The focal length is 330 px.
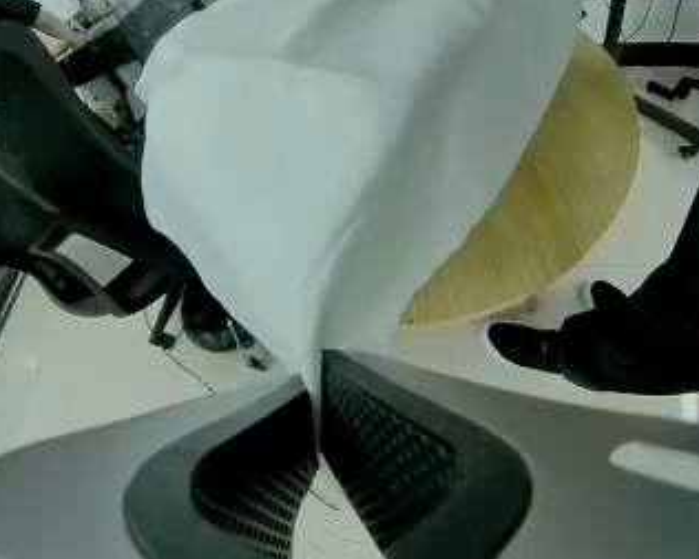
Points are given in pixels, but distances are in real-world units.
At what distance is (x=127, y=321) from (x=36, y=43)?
1.319 metres

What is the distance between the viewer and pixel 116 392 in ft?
3.994

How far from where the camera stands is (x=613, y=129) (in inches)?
11.29

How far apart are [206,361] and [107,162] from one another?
0.826 metres

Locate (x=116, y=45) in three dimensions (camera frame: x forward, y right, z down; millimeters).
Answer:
(789, -806, -773)

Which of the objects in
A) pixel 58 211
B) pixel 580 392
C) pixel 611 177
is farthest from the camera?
pixel 580 392

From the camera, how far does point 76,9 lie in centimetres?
100.4

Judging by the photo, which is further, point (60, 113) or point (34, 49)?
point (60, 113)

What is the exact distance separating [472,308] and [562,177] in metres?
0.158

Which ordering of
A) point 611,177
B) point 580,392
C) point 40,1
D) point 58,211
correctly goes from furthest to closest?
1. point 40,1
2. point 580,392
3. point 58,211
4. point 611,177

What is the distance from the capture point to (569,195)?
28.2 centimetres

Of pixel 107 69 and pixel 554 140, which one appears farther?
pixel 107 69

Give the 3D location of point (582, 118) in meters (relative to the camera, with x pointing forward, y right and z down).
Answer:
(0.303, 0.263, -0.161)

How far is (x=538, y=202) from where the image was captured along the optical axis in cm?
29.2

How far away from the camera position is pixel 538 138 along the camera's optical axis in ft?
1.030

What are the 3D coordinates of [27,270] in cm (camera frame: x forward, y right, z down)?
(58.1, -73.6, 2.4)

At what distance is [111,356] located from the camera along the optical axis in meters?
1.294

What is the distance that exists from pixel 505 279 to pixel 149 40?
1.307 m

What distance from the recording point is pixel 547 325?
0.884m

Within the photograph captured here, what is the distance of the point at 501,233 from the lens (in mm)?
294

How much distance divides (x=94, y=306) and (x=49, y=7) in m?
1.864

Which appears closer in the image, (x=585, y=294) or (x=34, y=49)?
(x=34, y=49)

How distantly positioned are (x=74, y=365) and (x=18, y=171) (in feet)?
4.352
